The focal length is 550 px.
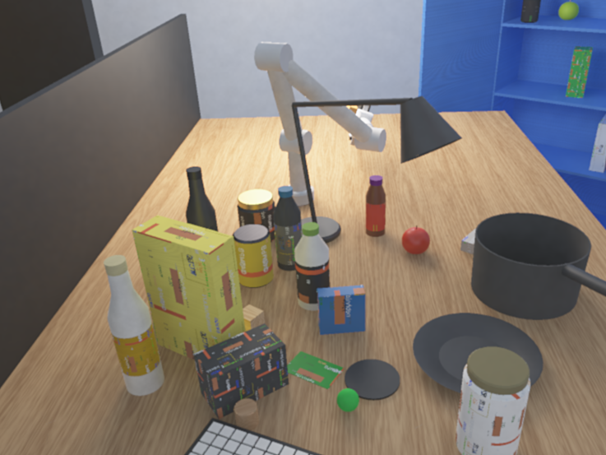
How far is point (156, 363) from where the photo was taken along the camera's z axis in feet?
2.838

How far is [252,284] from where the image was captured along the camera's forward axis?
3.628 ft

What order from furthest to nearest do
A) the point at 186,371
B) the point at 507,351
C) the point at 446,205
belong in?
the point at 446,205 > the point at 186,371 > the point at 507,351

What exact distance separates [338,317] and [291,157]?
54.7 centimetres

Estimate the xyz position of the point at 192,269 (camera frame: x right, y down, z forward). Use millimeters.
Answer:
(-164, 63, 827)

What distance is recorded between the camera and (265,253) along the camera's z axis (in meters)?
1.084

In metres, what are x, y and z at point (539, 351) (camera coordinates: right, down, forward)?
(0.379, 0.199, 0.878)

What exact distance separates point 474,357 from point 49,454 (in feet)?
1.966

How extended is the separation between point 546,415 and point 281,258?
576 mm

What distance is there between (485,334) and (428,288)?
0.167 m

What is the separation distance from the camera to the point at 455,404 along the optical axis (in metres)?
0.819

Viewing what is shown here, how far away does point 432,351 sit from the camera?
0.910 m

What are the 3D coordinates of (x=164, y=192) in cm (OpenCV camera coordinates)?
(-38.7, -9.6, 154.9)

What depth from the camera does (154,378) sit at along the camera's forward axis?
0.867m

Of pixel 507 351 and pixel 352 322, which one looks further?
pixel 352 322

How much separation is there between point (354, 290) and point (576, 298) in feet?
1.351

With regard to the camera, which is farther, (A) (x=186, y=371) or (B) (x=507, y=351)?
(A) (x=186, y=371)

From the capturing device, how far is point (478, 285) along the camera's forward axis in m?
1.035

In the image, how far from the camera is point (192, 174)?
3.489 ft

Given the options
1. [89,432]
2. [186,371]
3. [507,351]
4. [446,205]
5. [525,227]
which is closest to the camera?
[507,351]

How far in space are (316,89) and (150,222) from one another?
567mm

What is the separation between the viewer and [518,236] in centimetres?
111.7
